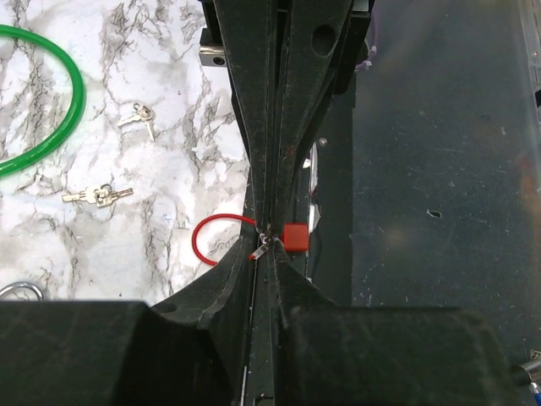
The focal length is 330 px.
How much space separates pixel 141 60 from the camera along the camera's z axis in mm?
436

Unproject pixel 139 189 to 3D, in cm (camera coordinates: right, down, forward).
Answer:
(-15.6, -2.1, 38.9)

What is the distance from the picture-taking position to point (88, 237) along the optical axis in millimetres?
360

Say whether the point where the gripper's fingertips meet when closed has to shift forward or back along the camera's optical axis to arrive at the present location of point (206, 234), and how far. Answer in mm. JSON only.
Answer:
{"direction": "forward", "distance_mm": 245}

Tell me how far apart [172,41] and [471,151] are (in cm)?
49.8

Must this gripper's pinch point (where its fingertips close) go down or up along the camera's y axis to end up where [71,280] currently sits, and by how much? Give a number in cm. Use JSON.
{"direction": "down", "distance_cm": 5.8}

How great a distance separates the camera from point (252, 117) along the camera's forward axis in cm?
12.3

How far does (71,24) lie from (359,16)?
44.7cm

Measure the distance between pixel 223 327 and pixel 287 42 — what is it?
0.312 feet

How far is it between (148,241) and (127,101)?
18.2cm

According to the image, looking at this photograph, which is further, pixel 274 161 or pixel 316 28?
pixel 274 161

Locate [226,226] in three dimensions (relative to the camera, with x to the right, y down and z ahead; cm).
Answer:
(-5.6, 2.3, 40.4)

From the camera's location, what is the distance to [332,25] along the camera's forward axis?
0.355 ft

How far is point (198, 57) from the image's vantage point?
1.511 ft

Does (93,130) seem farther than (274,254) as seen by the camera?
Yes

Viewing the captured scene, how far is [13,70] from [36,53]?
35 mm

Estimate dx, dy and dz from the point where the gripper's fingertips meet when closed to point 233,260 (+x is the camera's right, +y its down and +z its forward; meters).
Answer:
(-0.007, 0.000, -0.032)

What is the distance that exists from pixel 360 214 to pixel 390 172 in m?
0.088

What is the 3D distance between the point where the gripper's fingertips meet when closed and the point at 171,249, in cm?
25.7

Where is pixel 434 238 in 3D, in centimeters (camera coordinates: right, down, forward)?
(23.4, 4.6, 47.8)

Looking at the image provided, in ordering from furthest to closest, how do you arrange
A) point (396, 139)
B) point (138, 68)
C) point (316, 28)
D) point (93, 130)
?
point (396, 139)
point (138, 68)
point (93, 130)
point (316, 28)

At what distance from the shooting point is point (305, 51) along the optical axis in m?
0.113

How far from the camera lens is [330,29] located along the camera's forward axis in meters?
0.110

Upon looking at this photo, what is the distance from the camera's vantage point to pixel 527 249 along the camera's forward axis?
0.520m

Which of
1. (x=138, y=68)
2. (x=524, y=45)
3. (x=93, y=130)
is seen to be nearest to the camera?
(x=93, y=130)

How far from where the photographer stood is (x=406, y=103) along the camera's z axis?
0.539 meters

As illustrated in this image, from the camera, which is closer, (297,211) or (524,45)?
(297,211)
